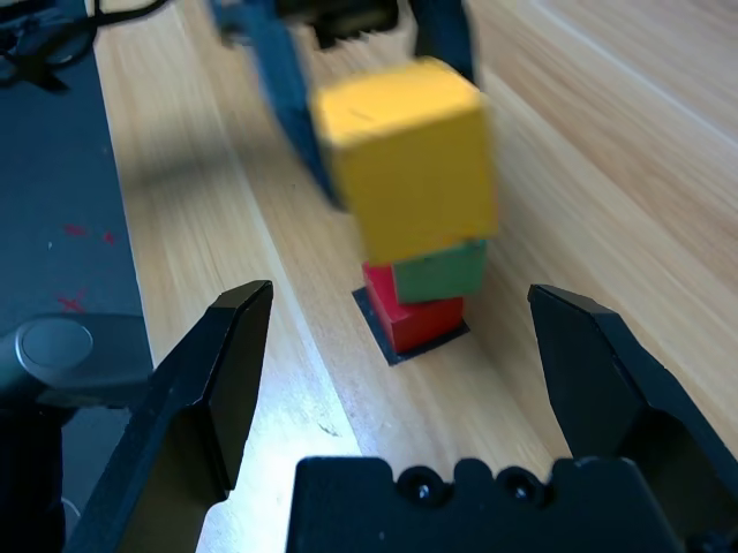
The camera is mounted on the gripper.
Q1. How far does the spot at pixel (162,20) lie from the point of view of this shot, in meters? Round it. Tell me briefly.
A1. It's roughly 0.48 m from the lens.

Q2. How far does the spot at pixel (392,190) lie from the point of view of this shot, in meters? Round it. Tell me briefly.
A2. It's roughly 0.12 m from the lens.

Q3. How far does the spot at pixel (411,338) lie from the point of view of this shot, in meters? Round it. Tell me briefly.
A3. It's roughly 0.24 m from the lens.

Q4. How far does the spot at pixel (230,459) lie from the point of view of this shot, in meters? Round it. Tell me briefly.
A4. It's roughly 0.09 m from the lens.

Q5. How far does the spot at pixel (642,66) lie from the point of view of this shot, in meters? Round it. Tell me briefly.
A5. It's roughly 0.35 m from the lens.

